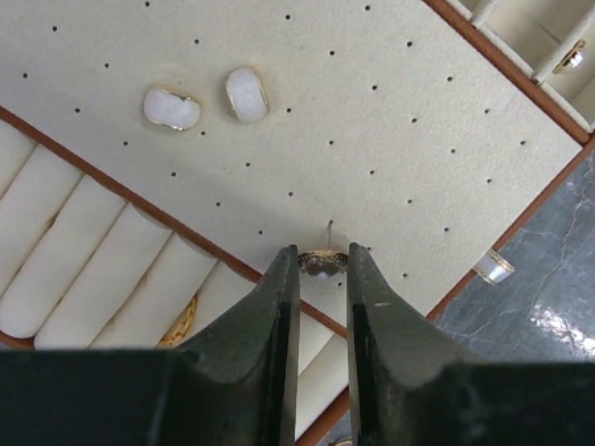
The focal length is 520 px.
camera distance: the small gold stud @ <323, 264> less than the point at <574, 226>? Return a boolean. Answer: True
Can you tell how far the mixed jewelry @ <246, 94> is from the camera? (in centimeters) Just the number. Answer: 13.1
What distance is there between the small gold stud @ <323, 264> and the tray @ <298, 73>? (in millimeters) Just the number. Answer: 53
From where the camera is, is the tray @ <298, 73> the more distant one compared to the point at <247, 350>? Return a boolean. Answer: True
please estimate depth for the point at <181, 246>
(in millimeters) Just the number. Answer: 152
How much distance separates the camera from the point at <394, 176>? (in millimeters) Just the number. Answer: 146
